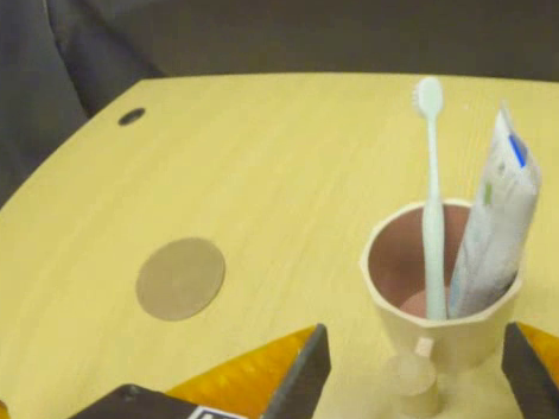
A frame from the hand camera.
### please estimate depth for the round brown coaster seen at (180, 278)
32.4 cm.

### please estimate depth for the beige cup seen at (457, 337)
14.1 cm.

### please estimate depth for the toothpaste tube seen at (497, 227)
11.1 cm.

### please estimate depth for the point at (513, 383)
11.1 cm.

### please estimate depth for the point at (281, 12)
46.1 cm.

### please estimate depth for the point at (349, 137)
39.1 cm.

